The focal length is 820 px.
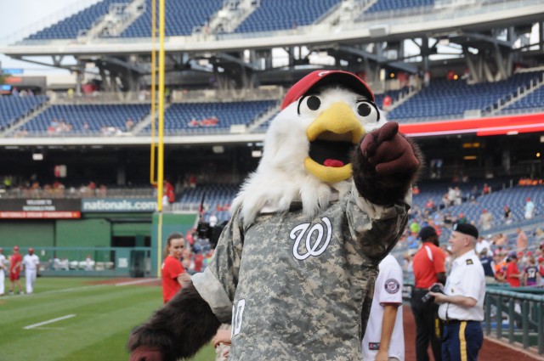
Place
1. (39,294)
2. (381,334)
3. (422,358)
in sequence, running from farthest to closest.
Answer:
(39,294) → (422,358) → (381,334)

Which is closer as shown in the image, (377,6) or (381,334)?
(381,334)

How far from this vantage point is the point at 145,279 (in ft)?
93.9

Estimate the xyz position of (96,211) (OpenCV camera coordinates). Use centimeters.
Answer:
(-709, 124, 3325)

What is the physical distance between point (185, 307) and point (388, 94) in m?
30.7

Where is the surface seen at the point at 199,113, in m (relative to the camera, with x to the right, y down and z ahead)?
(-3.08, -2.85, 34.88)

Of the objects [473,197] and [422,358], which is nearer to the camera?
[422,358]

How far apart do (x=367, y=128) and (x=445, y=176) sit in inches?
1122

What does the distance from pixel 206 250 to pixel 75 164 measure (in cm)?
1073

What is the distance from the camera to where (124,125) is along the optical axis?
3438cm

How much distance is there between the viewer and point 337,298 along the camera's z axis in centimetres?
252

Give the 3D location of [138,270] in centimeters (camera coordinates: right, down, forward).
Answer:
(-496, 334, 3050)

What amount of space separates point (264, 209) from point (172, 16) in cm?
3565

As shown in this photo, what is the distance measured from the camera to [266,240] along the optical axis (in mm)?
2641

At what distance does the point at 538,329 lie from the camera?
32.4 feet

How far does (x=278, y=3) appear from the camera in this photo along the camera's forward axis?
122 feet

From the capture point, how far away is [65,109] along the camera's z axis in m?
36.4

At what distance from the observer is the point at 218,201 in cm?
3281

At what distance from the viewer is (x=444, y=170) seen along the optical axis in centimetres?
3088

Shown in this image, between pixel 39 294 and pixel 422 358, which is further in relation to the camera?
pixel 39 294

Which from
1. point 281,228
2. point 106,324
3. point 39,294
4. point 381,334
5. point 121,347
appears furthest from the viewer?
point 39,294

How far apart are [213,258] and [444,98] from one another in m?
28.5

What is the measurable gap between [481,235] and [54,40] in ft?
69.9
